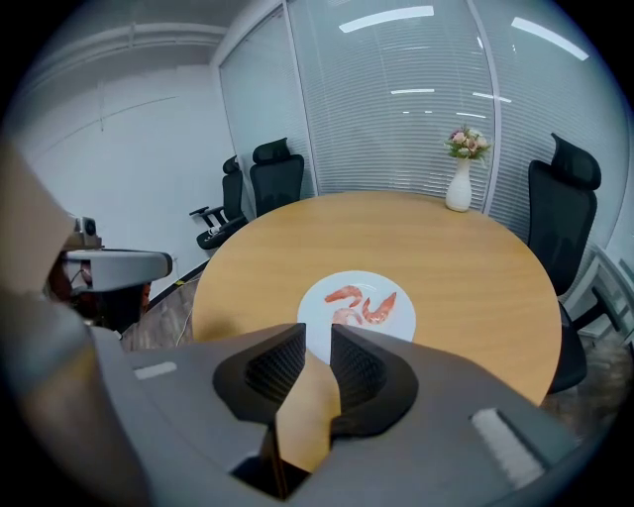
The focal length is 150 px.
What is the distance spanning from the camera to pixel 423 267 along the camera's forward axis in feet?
0.797

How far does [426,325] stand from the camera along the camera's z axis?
0.514ft

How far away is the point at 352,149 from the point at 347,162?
0.091 metres

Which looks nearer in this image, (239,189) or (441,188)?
(441,188)

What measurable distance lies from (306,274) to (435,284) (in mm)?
225

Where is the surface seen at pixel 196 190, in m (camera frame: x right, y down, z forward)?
(-1.370, -0.676, 1.336)

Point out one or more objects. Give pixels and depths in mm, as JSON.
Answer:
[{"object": "white plate", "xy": [357, 278], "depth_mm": 235}]

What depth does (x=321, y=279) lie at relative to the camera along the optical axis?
244mm

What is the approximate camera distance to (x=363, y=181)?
33.54 inches

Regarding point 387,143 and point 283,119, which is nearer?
point 387,143

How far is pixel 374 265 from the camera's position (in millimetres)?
269

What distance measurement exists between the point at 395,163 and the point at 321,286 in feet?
2.636

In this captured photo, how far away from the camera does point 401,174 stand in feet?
2.285

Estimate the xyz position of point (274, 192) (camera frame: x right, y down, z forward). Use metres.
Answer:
(-0.341, -0.454, 1.098)

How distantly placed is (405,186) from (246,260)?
843mm

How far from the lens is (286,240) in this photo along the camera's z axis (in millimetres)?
404

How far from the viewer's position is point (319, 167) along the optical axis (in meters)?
0.976

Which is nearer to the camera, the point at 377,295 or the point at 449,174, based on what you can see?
the point at 377,295
